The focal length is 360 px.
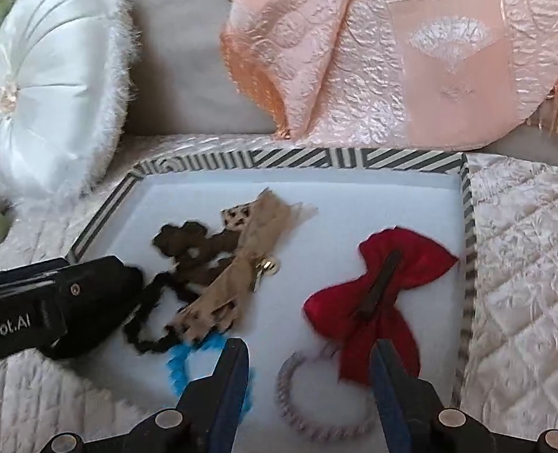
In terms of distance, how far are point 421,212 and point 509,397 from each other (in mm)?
149

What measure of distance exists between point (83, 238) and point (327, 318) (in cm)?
24.9

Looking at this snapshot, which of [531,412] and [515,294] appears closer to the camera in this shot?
[531,412]

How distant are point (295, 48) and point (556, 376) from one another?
1.099 ft

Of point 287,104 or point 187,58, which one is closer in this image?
point 287,104

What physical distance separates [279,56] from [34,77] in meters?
0.329

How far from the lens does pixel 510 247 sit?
0.220m

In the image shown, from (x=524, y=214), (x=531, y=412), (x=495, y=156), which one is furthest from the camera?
(x=495, y=156)

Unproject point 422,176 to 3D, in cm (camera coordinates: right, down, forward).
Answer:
(11.2, -4.1, 26.9)

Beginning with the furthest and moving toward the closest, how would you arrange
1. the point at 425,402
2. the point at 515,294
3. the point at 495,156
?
the point at 495,156
the point at 515,294
the point at 425,402

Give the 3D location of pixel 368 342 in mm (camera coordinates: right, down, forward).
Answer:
(48, 62, 185)

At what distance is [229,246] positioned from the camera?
273 mm

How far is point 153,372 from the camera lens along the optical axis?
0.227 meters

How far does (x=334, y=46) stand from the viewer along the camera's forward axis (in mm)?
304

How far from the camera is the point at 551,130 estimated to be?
235 mm

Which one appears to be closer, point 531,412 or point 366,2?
point 531,412

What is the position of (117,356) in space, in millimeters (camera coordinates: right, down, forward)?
(-124, 96, 245)

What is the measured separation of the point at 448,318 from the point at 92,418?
0.841 feet

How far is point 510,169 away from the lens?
27.5 cm

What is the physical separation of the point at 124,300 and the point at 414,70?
304 mm

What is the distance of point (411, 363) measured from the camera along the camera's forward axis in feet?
0.576

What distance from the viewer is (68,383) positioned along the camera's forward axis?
24.3cm

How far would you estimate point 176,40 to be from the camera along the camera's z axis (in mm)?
423
